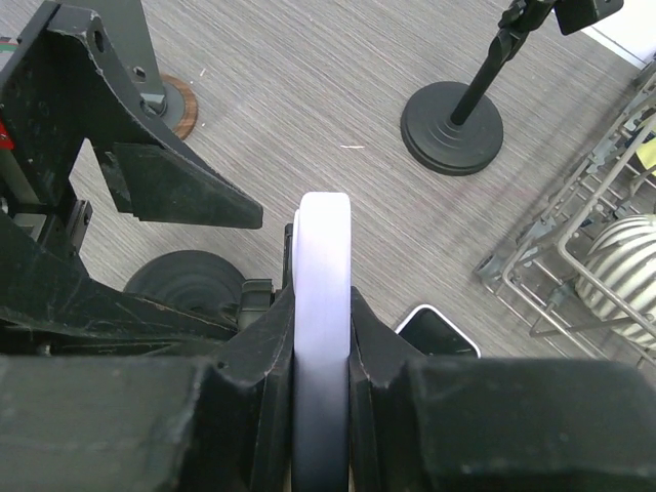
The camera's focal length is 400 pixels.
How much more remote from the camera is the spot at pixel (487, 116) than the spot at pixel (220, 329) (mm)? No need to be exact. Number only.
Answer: 263
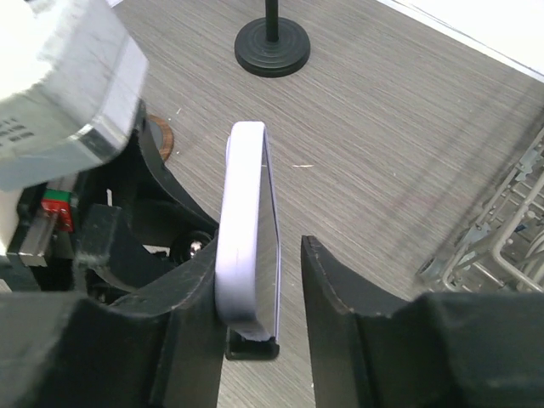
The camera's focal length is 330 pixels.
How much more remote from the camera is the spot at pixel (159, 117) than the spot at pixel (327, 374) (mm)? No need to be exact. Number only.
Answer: 359
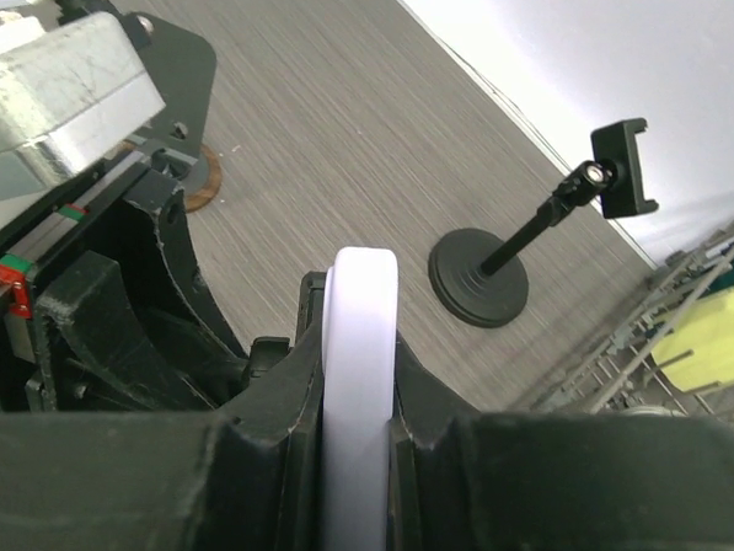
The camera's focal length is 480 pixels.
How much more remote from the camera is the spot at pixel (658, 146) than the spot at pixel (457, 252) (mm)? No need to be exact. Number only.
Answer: 93
